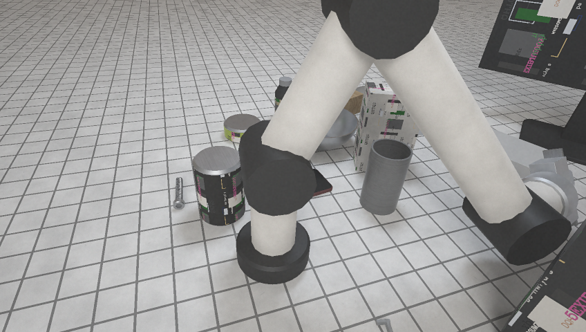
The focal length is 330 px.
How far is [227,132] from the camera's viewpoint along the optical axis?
724mm

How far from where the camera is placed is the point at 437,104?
0.322 metres

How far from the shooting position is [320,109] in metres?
0.327

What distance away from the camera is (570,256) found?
304 mm

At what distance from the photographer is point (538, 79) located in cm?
76.8

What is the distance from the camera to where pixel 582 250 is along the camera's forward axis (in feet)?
0.968

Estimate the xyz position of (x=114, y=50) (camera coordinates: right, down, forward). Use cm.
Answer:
(-65.2, -42.0, 120.5)

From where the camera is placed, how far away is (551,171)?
47.0 centimetres

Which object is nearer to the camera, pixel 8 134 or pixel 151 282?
pixel 151 282

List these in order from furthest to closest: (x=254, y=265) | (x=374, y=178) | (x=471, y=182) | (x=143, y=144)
(x=143, y=144) > (x=374, y=178) > (x=254, y=265) > (x=471, y=182)

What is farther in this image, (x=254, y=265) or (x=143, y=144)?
(x=143, y=144)

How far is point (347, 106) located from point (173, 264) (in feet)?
1.873

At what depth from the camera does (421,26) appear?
0.934 ft

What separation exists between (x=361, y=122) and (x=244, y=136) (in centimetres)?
30.6

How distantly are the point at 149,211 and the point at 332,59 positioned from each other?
404mm

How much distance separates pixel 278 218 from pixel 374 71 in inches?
35.71

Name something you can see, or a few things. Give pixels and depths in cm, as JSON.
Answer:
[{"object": "mug", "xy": [385, 176], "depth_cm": 52.0}, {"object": "bolt", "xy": [178, 195], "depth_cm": 56.0}, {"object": "can", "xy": [238, 126], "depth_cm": 72.4}]

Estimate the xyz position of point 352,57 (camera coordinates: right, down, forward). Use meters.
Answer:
(0.055, -0.100, 0.302)
